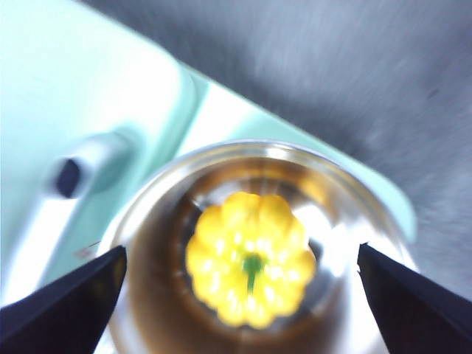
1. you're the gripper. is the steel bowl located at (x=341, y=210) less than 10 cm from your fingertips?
Yep.
